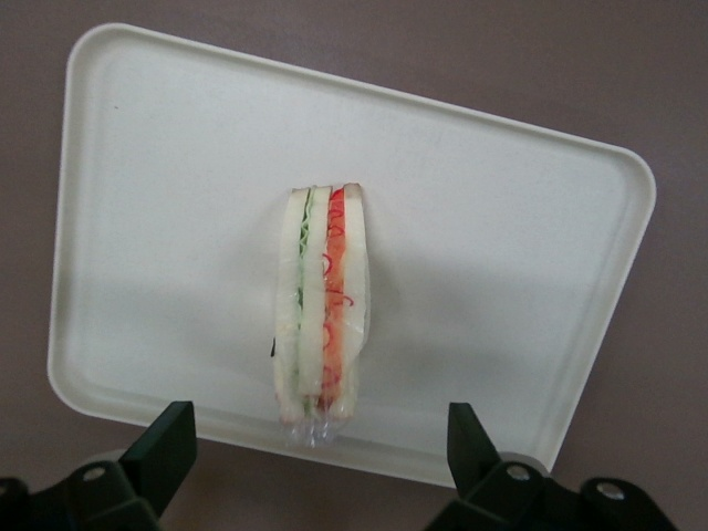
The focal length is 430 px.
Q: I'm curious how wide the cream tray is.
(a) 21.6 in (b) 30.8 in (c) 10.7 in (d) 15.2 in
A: c
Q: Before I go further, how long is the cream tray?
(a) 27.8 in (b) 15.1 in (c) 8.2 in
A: b
